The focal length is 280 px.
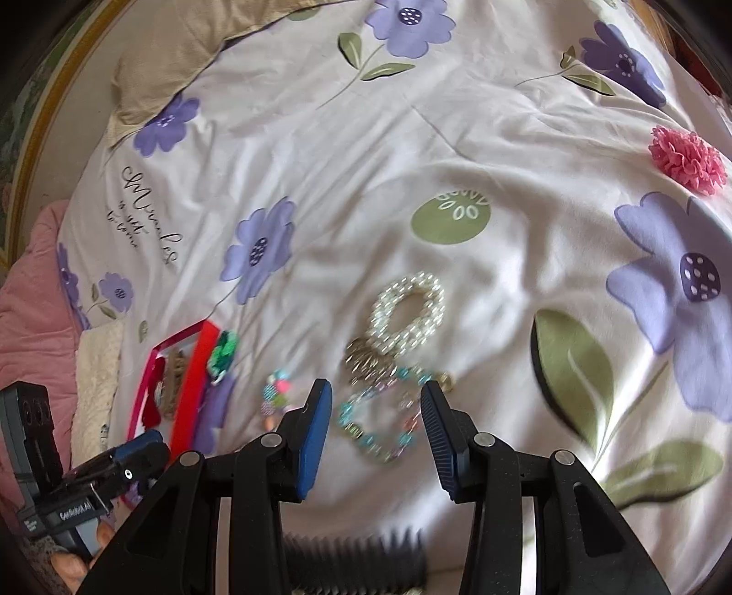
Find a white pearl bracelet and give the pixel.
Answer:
(407, 314)

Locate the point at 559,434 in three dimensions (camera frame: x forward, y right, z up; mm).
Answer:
(98, 84, -54)

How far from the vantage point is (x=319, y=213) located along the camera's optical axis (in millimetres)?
329

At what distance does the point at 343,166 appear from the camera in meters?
0.350

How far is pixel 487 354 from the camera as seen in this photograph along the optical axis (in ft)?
0.508

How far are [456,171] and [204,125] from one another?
1.513ft

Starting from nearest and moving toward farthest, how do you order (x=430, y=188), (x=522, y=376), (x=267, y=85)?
(x=522, y=376)
(x=430, y=188)
(x=267, y=85)

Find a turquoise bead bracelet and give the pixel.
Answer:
(380,426)

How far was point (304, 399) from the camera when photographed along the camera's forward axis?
0.207 meters

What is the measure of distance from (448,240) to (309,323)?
0.141 meters

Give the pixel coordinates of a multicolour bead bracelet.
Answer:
(277, 396)

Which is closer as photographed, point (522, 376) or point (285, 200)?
point (522, 376)

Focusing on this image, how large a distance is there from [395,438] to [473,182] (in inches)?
8.42

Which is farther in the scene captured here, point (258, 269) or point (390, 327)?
point (258, 269)

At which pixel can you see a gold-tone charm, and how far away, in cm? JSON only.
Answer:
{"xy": [368, 362], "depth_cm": 19.3}

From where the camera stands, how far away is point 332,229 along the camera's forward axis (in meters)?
0.300

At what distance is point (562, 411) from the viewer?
0.105 m

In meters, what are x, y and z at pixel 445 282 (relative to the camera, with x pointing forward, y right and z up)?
(0.190, 0.051, 0.021)

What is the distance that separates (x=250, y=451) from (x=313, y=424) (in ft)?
0.079

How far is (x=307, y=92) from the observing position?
1.179 feet

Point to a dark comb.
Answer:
(357,563)

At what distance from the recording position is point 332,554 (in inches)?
4.09
